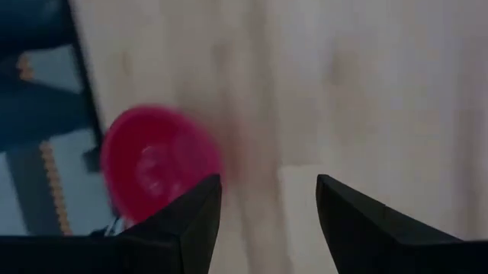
1. Would the hand remain short of the red-pink bowl at pixel (156, 163) following a 30 cm forward move along its axis? Return a boolean.
False
2. The red-pink bowl at pixel (156, 163) is on the left or the right of the end effector?
left
